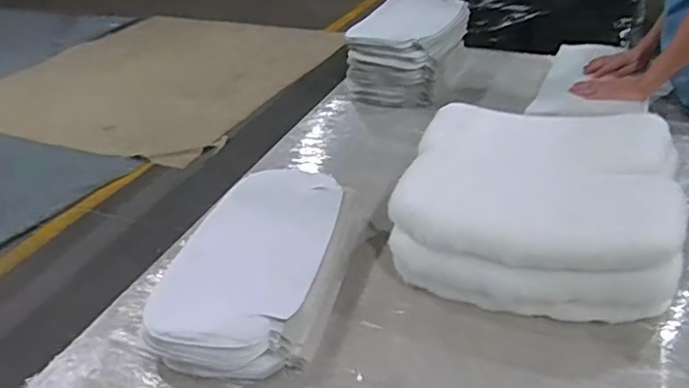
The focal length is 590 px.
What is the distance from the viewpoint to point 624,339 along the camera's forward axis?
0.90 meters

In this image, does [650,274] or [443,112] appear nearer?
[650,274]

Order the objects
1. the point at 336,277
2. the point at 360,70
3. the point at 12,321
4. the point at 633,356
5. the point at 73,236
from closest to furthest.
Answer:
the point at 633,356
the point at 336,277
the point at 360,70
the point at 12,321
the point at 73,236

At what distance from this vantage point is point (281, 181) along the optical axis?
1.26 meters

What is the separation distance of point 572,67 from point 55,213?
7.140 feet

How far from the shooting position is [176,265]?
110.5cm

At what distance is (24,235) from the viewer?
2575 millimetres

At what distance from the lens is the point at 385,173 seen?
55.15 inches

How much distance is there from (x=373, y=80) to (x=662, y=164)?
838mm

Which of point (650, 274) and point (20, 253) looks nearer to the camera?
point (650, 274)

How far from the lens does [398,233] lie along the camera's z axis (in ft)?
3.35

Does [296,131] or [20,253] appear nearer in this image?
[296,131]

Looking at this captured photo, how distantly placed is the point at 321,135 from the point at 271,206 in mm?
497

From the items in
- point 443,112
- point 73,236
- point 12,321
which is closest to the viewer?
point 443,112

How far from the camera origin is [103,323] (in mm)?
1056

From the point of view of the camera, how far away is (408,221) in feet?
3.34

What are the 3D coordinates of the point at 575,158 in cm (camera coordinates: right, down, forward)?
(42.1, -6.5, 107.0)

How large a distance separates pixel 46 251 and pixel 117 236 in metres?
0.27

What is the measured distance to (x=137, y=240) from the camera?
2582 mm

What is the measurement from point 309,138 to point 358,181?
27.2cm

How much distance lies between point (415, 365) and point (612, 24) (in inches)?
81.93

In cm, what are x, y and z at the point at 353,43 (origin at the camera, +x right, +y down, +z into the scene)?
(2.5, -41.8, 164.7)

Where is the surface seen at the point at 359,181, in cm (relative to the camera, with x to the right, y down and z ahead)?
(3.6, -3.0, 143.7)
